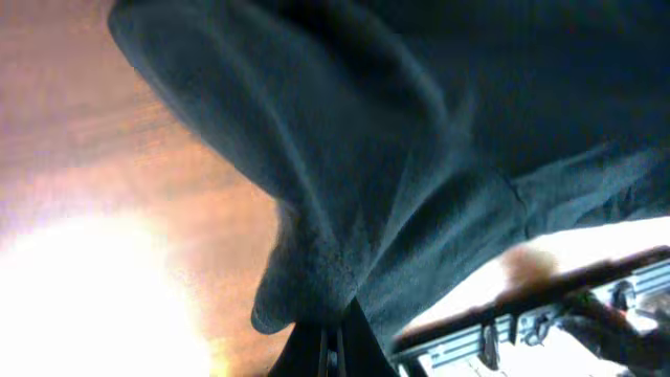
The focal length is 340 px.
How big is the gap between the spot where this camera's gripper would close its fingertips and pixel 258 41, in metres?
0.226

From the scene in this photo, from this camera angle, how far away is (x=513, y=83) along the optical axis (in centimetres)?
31.6

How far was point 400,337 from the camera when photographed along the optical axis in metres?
0.446

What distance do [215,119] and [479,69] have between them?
236mm

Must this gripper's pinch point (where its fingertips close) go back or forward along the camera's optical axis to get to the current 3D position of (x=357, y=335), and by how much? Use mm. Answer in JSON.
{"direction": "back", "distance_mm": 27}

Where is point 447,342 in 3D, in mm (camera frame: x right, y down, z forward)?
(148, 204, 449)

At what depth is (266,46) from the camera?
0.259m

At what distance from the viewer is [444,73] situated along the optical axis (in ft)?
0.983

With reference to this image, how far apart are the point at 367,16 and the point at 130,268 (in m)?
0.307

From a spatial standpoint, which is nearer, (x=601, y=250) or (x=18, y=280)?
(x=18, y=280)

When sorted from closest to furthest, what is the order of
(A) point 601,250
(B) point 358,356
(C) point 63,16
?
(B) point 358,356
(C) point 63,16
(A) point 601,250

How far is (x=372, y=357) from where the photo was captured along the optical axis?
0.197 feet

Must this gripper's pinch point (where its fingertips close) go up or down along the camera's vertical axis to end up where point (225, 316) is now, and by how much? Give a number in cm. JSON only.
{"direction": "down", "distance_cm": 10.3}

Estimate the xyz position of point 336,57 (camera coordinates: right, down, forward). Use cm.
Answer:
(0.0, -10.9, 27.9)

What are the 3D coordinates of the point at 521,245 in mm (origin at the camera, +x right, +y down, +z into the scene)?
(241, 73, 439)

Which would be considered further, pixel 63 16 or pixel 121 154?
pixel 121 154

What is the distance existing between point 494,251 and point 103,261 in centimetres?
41.3

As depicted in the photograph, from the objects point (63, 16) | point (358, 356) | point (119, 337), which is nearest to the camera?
point (358, 356)

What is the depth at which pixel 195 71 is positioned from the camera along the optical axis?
10.15 inches

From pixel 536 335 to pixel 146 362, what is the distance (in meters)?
0.501

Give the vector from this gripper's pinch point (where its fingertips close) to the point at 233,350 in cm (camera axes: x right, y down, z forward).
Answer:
(-11.5, 14.9, 28.9)

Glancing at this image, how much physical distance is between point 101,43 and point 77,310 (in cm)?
24.3

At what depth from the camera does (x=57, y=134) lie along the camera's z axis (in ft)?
0.845

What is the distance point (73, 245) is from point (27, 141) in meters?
0.093

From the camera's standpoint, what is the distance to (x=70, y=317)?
0.317 meters

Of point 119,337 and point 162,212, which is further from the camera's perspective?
point 119,337

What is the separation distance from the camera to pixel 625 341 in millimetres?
406
